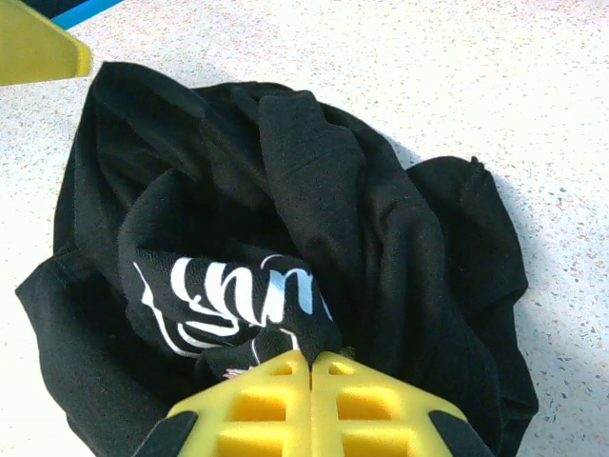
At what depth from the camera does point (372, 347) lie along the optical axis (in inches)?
5.85

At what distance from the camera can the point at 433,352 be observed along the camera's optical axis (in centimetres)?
16.6

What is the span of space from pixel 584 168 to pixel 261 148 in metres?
0.247

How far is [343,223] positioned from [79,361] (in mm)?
132

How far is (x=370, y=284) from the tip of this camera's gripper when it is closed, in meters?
0.076

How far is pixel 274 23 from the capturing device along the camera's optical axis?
442 mm

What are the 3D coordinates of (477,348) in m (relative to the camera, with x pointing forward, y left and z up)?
(0.183, -0.085, -0.058)

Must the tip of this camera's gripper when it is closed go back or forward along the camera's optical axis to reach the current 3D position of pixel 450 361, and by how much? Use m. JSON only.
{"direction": "forward", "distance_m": 0.079}

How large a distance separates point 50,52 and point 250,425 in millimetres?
168

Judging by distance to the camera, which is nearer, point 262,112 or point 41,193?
point 262,112

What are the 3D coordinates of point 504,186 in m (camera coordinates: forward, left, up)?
(0.278, -0.150, 0.035)

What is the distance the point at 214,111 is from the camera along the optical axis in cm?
21.8

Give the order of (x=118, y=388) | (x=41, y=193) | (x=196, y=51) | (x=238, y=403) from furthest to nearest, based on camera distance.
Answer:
1. (x=196, y=51)
2. (x=41, y=193)
3. (x=118, y=388)
4. (x=238, y=403)

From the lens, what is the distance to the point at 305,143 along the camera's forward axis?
7.68 inches

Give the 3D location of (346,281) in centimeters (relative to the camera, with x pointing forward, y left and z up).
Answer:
(16.0, -1.8, -2.1)

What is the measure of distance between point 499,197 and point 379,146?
0.294 feet

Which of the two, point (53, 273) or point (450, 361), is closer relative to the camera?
point (450, 361)

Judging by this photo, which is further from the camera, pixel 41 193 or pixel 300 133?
pixel 41 193

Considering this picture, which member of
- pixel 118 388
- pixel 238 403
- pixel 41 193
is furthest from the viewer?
pixel 41 193

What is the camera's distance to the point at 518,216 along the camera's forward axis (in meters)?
0.263

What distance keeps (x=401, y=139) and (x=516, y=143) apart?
3.58 inches

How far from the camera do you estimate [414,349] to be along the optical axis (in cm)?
16.2

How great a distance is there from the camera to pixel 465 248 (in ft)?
0.783

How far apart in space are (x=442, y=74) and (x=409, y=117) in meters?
0.066

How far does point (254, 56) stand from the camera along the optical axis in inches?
16.16

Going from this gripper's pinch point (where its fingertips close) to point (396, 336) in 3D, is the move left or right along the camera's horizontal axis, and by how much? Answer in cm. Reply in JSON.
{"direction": "right", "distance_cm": 3.6}

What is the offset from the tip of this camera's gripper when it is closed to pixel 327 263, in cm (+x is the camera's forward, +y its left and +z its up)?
(6.9, -0.8, 2.1)
